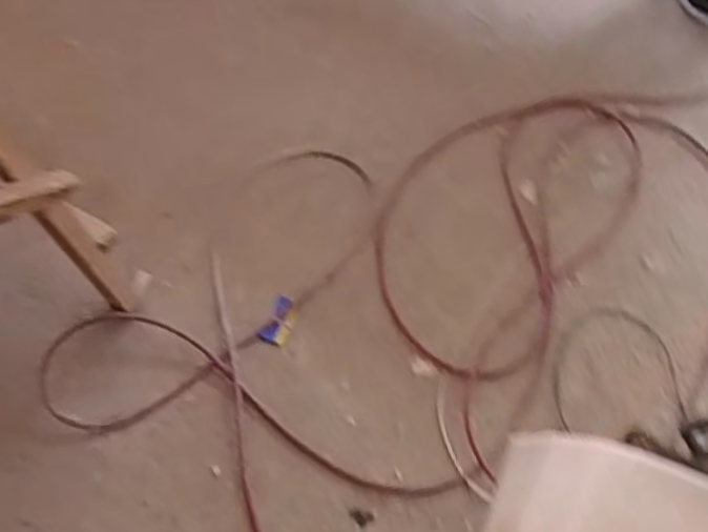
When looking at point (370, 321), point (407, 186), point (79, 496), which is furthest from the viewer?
point (407, 186)

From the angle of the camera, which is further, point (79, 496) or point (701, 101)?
point (701, 101)

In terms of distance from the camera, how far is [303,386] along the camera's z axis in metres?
1.536

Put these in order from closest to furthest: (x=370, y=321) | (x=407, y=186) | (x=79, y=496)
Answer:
(x=79, y=496) < (x=370, y=321) < (x=407, y=186)

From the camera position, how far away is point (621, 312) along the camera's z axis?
5.358 ft

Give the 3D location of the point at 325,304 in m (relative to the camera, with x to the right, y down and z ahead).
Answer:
(-0.063, 0.084, 1.623)

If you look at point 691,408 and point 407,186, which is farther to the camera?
point 407,186

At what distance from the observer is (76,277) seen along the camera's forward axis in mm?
1562

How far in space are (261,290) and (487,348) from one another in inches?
20.00

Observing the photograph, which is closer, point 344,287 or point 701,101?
point 344,287

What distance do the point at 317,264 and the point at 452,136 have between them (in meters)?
0.482

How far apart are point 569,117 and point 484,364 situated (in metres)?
0.719

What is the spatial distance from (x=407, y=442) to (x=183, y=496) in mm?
447

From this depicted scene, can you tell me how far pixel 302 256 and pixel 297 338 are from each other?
19.7 cm

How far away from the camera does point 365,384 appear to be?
1.543 m

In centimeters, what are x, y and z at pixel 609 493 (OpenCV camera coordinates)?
(31.4, 27.9, 91.0)

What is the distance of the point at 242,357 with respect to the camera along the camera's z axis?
155.4 cm

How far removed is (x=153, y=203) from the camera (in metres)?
1.750

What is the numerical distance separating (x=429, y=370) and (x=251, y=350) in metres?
0.377

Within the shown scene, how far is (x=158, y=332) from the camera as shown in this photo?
5.072ft

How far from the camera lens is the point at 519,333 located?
1582 mm

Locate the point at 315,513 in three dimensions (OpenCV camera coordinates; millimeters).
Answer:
(-73, 474, 1419)

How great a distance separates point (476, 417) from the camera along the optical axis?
148.7 centimetres
